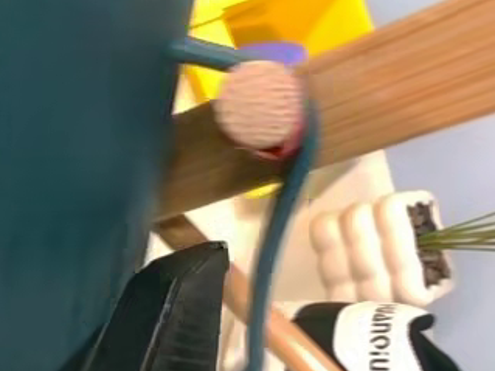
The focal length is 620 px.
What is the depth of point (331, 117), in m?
0.124
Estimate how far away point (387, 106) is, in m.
0.120
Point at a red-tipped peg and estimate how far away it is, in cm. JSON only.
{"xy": [261, 104], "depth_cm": 11.1}
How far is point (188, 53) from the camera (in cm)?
10.6
